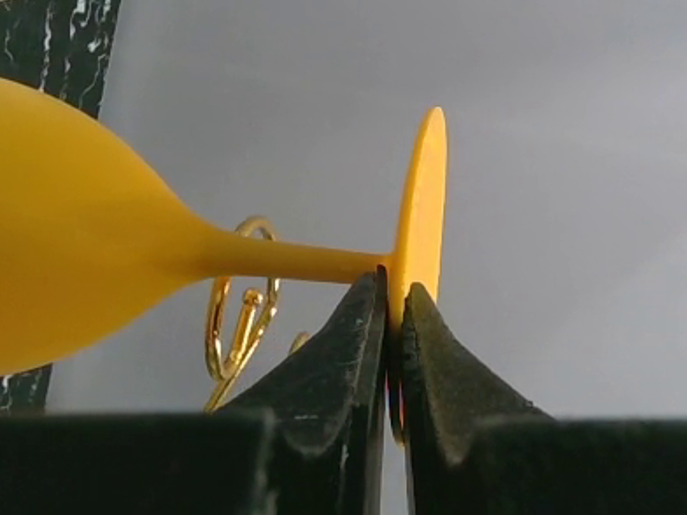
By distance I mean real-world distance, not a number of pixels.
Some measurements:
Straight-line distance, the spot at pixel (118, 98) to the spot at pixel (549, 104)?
Around 18.9 in.
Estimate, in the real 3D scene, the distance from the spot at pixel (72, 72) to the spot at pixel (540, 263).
Around 20.3 in.
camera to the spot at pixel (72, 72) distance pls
Around 26.9 in.
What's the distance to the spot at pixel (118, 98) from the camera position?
Around 30.8 in.
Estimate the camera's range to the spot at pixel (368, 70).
Around 29.4 in.
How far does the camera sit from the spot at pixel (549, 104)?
Around 28.2 in.
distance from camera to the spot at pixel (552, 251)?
Around 28.3 in.
